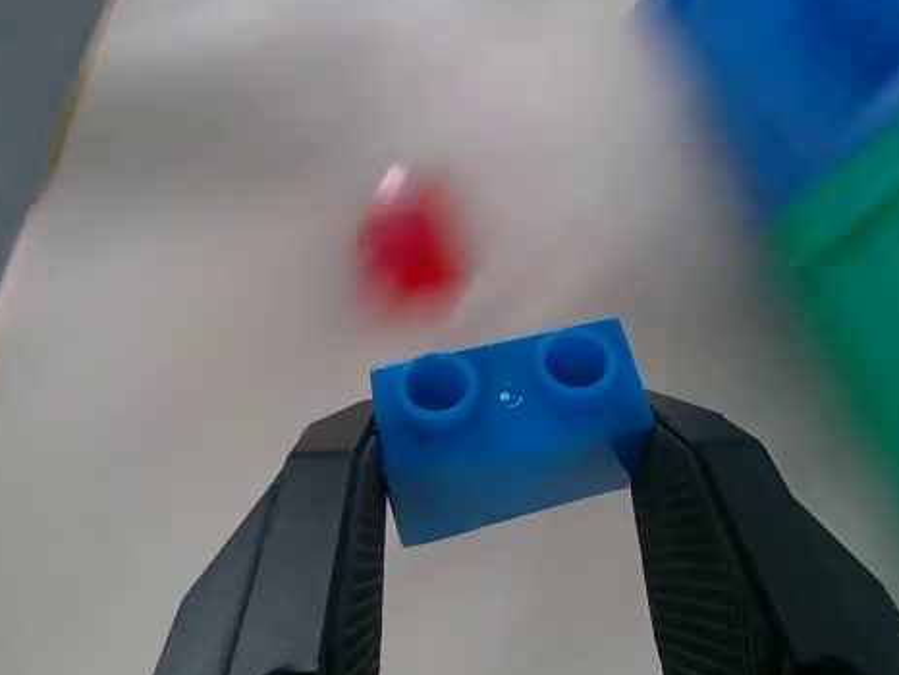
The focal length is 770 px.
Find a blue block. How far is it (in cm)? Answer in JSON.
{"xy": [504, 431], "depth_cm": 8.9}
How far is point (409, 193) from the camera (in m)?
0.24
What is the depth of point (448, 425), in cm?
8.7
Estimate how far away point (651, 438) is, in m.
0.09
